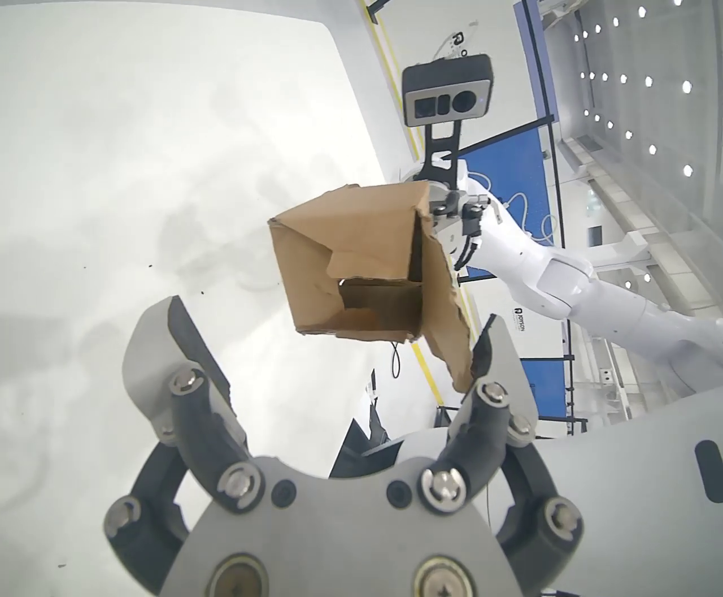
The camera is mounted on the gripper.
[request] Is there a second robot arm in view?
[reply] Yes, a white one.
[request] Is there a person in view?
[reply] No, nobody is visible.
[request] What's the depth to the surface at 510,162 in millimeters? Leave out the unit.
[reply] 2401
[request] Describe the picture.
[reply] A wrist camera view past a two-fingered gripper shows a white robot arm holding an open brown cardboard box over a white surface.
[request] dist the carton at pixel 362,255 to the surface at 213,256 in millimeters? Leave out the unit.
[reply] 214
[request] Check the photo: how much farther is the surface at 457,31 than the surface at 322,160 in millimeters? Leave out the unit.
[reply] 1554
